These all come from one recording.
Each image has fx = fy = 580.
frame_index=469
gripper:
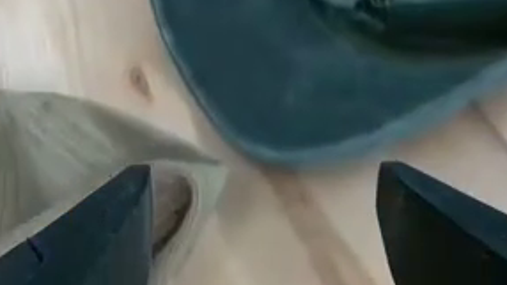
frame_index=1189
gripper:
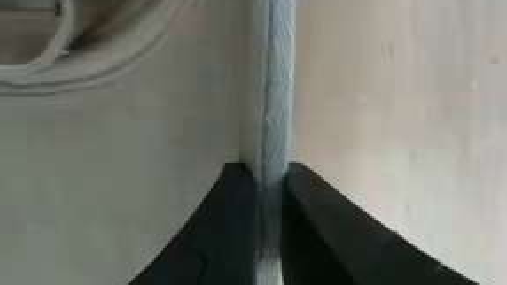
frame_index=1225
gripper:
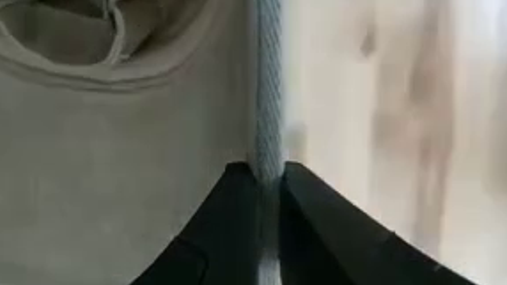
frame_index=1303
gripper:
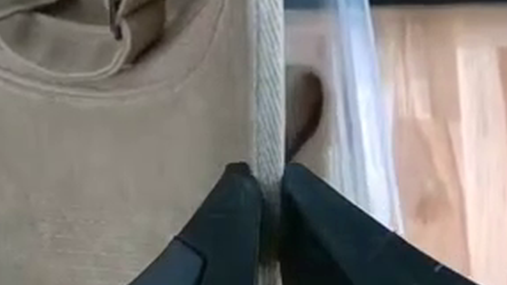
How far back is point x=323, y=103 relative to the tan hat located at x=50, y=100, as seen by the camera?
about 0.206 m
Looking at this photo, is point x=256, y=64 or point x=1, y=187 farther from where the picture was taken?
point x=1, y=187
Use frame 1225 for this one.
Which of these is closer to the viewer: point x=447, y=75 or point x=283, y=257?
point x=283, y=257
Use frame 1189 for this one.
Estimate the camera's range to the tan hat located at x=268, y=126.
about 0.104 m
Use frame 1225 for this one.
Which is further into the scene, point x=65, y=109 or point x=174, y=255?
point x=65, y=109
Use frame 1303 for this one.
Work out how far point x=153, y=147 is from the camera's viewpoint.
about 0.170 m
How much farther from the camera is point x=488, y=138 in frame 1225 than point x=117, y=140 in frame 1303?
0.231 m
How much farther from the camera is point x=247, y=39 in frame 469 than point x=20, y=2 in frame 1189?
0.125 m
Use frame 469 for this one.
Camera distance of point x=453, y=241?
about 0.081 m
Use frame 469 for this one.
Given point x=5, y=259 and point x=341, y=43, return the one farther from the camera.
point x=341, y=43
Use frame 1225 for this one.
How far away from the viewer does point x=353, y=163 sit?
about 0.380 m
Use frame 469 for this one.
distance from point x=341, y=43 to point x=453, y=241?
about 0.216 m
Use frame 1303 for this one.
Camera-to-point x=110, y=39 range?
about 0.176 m
